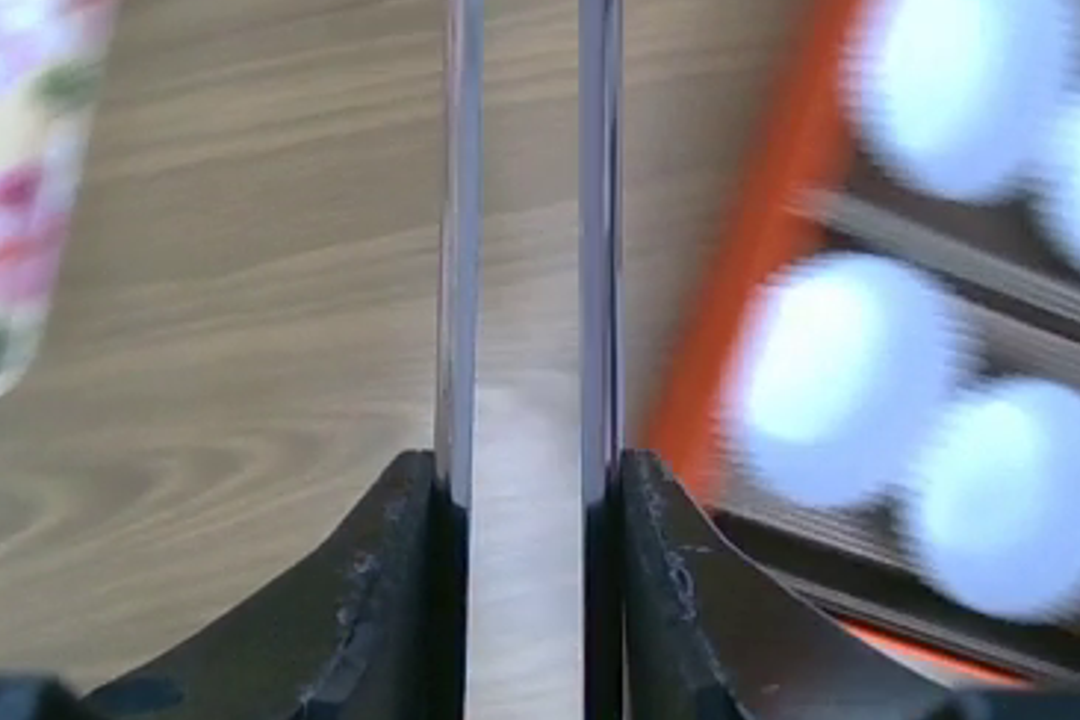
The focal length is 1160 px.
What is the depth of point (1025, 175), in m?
0.327
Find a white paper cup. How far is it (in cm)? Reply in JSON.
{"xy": [857, 346], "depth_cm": 32.3}
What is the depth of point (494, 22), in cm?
33.7
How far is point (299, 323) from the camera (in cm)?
34.2
